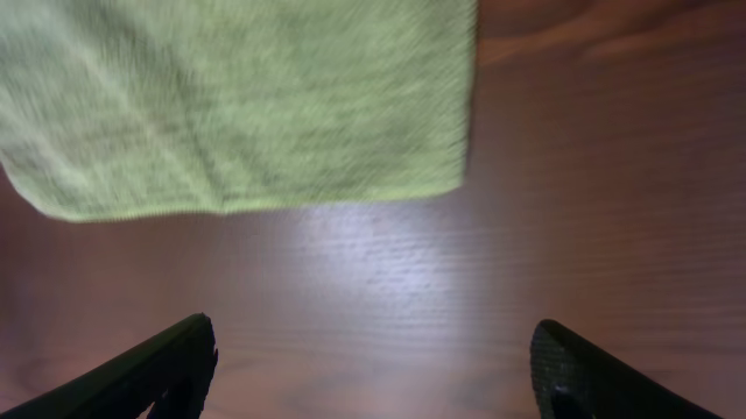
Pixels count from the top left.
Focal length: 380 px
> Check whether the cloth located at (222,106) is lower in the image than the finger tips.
no
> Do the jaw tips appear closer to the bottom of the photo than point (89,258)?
yes
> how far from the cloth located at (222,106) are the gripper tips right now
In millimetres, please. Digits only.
158
